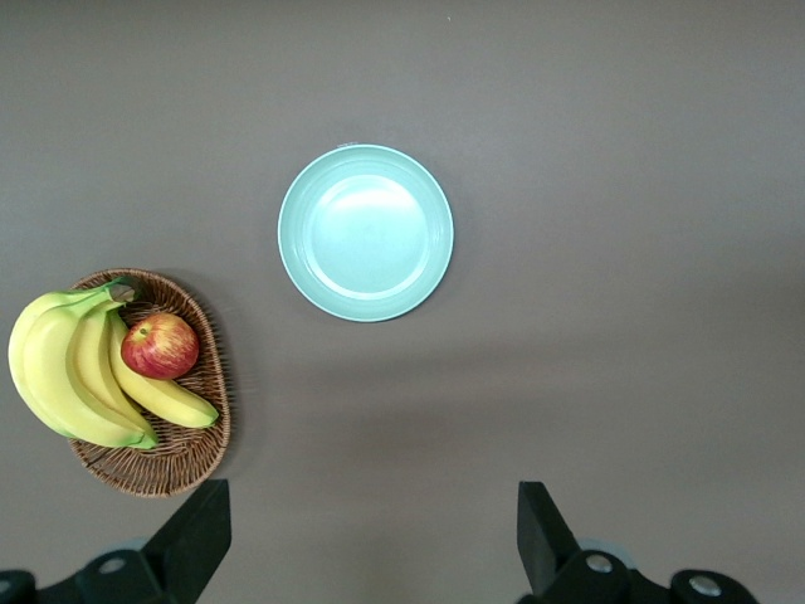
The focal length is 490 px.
Follow the gripper's pointing line: does it get within 5 centimeters of the plate at pixel (365,232)?
1. No
2. Yes
-> 1. No
How far should I advance the hand so its fingertips are level with the plate at pixel (365,232)?
1. 110 centimeters
2. 67 centimeters
3. 41 centimeters
4. 179 centimeters
-> 3. 41 centimeters
